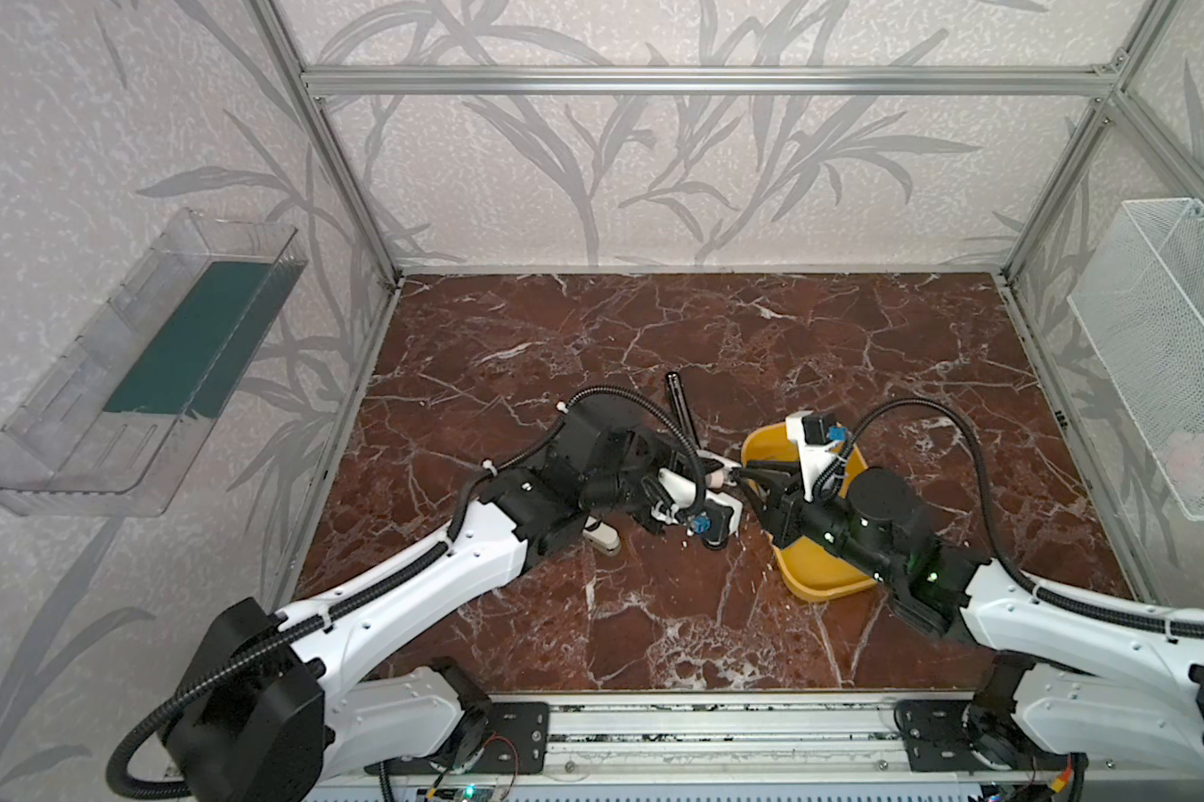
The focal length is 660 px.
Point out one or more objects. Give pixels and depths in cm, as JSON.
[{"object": "aluminium base rail", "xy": [495, 735], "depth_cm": 74.7}, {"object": "pink object in basket", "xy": [1188, 451], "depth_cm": 75.0}]
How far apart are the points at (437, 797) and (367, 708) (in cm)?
28.7
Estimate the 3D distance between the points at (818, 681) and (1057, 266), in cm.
83.2
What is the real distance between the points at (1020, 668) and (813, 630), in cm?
24.6
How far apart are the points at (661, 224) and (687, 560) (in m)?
0.596
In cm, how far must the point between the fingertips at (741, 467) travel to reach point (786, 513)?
11.2
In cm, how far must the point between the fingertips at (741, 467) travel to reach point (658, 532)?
14.7
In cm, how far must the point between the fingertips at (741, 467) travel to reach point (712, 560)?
18.5
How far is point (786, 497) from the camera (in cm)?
69.0
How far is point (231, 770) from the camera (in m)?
0.403
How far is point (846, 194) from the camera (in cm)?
116.2
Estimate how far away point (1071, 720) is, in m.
0.585
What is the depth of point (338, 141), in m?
1.036
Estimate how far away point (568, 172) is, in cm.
111.6
